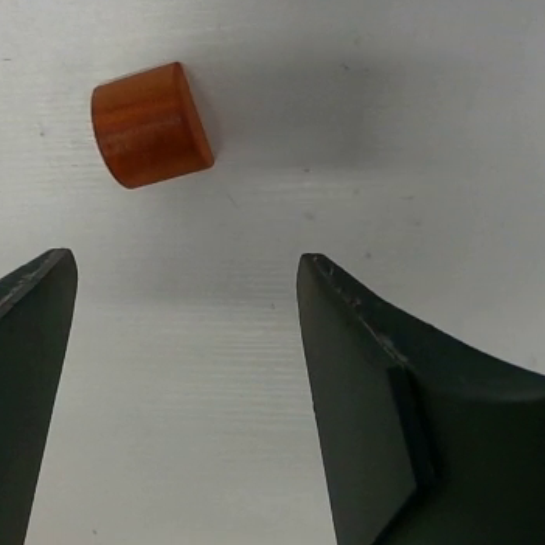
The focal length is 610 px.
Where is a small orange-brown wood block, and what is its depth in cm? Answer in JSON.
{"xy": [149, 134], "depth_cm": 17.7}
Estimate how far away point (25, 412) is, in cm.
11.2
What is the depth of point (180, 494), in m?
0.270
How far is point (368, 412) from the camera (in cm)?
9.0
